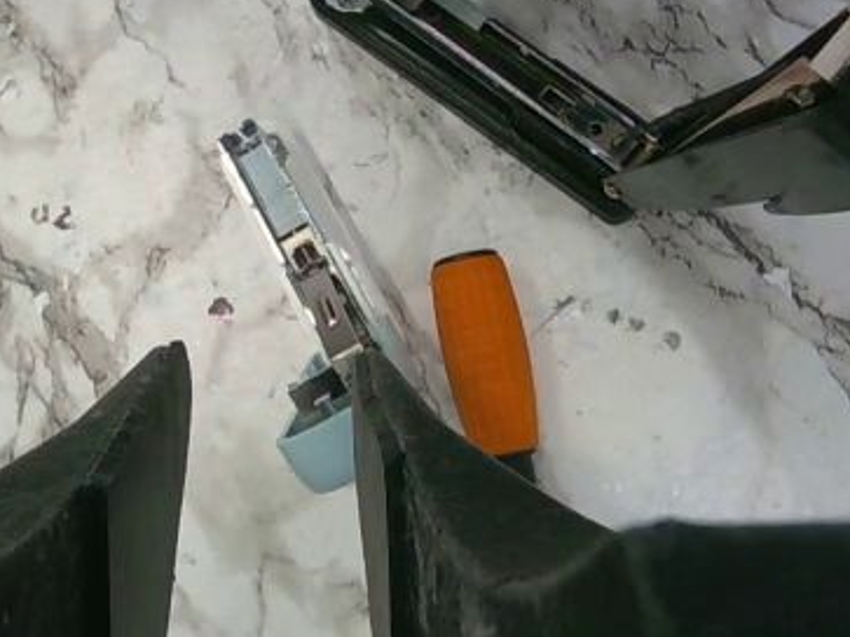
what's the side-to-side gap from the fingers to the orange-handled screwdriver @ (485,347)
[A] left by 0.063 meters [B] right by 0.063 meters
[B]
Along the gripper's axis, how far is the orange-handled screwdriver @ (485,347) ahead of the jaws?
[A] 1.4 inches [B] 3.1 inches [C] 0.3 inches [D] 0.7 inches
[B]
